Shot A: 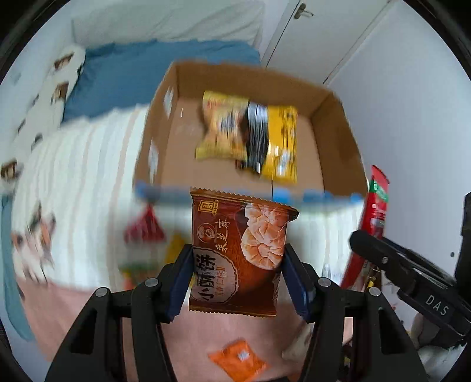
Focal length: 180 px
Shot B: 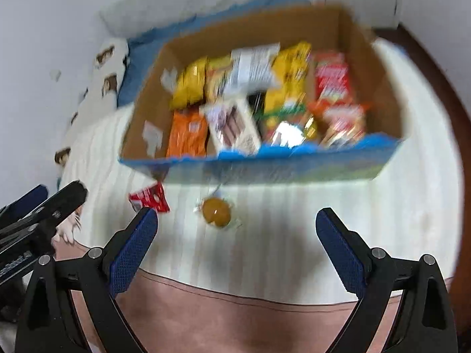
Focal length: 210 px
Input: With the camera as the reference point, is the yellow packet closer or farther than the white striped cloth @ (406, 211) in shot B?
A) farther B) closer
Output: A
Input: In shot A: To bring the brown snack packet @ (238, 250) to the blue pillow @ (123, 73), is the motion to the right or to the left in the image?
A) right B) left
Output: B
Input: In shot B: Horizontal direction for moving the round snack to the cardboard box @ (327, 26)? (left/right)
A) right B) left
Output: A
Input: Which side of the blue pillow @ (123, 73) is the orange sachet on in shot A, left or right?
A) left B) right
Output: B
